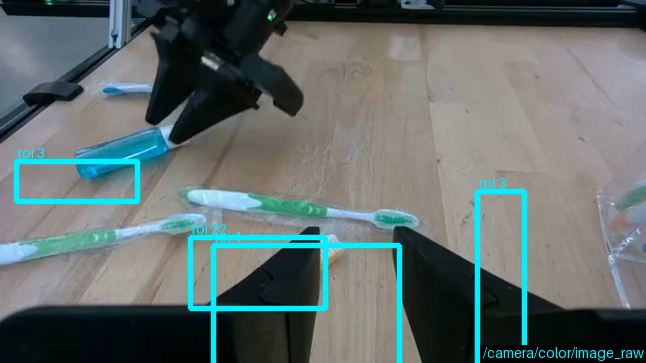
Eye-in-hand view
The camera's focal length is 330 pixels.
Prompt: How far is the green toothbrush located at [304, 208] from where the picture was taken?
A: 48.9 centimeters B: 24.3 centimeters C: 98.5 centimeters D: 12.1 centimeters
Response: B

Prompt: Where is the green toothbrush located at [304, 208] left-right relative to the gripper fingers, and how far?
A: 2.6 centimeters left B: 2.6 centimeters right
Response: A

